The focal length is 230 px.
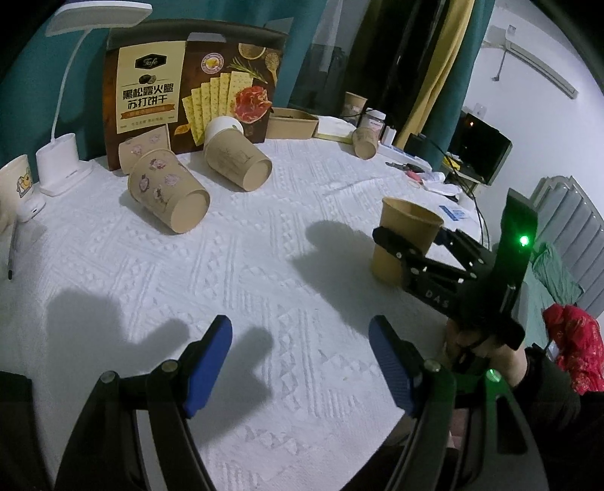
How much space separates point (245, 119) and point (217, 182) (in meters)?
0.18

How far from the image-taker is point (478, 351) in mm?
150

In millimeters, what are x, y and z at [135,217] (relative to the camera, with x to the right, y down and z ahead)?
(-193, -47, 223)

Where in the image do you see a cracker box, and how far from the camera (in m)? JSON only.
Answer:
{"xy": [188, 90], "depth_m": 0.275}

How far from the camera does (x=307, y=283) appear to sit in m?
0.22

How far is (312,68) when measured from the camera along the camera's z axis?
3.407 feet

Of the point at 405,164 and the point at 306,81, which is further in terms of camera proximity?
the point at 306,81

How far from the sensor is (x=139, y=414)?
102mm

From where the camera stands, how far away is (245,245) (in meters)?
0.24

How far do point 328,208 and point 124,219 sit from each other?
273 millimetres

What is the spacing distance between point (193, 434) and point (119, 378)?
0.262 feet

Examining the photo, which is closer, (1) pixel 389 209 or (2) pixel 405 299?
(1) pixel 389 209

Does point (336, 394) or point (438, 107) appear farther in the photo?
point (438, 107)

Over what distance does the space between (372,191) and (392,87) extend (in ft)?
3.16

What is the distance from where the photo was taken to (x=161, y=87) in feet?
0.79

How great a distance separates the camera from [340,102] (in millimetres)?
1097

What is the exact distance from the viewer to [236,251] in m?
0.23

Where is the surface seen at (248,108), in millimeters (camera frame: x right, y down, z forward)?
(-98, -287, 373)
